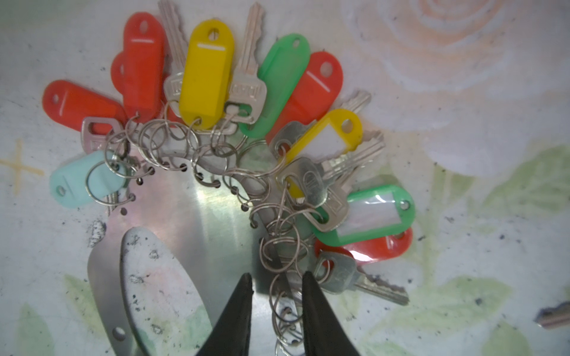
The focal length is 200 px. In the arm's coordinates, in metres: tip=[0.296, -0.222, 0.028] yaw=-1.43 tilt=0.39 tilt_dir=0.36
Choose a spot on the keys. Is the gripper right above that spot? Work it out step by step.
Keys: at (205, 73)
Where the gripper would land: (278, 271)
Error right in the picture ≈ -0.034 m
Error up in the picture ≈ 0.094 m
Picture right, in the arm's axes = (cos(yaw), sin(yaw)) = (cos(-1.43), sin(-1.43)) = (0.140, -0.990)
Picture up, in the arm's axes = (-sin(yaw), cos(yaw)) = (0.990, 0.140)
Move = error right × picture right + error up × picture up = -0.034 × (0.140, -0.990) + 0.094 × (0.990, 0.140) = (0.088, 0.047) m
Goal = tip + move = (0.296, -0.222) + (0.088, 0.047) = (0.384, -0.175) m
Distance to move = √(0.088² + 0.047²) = 0.100 m
Lined up (within 0.02 m)? 0.100 ≥ 0.02, so no
